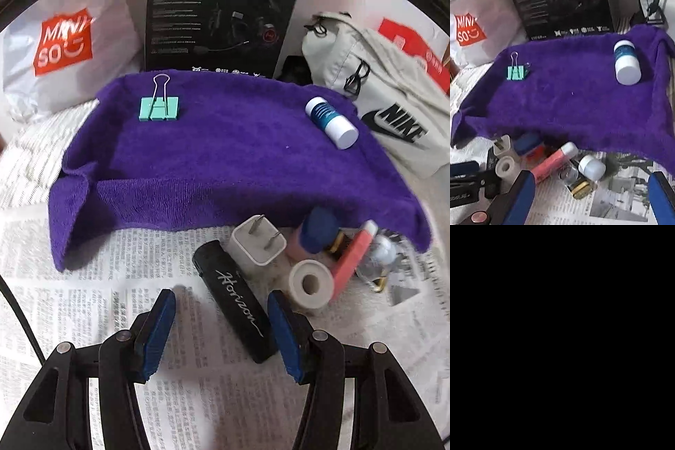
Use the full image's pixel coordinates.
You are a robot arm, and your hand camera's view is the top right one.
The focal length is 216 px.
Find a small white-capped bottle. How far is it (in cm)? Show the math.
Position in the image: (591, 167)
Endpoints: (580, 159), (603, 176)
Apparent span = √((603 - 580)² + (176 - 159)²) = 29 px
Real span ≈ 2.9 cm
Distance from the camera = focal length · real span / apparent span = 216 · 2.9 / 29 = 21.6 cm
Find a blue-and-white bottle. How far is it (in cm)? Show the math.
Position in the image: (626, 63)
Endpoints: (615, 64), (638, 60)
Apparent span = √((638 - 615)² + (64 - 60)²) = 23 px
Real span ≈ 3.4 cm
Distance from the camera = focal length · real span / apparent span = 216 · 3.4 / 23 = 31.9 cm
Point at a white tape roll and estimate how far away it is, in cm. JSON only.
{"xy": [506, 167], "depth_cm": 24.6}
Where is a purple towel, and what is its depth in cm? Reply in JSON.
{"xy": [573, 98], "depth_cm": 32.3}
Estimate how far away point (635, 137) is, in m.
0.220
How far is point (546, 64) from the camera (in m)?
0.408
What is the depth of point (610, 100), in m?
0.302
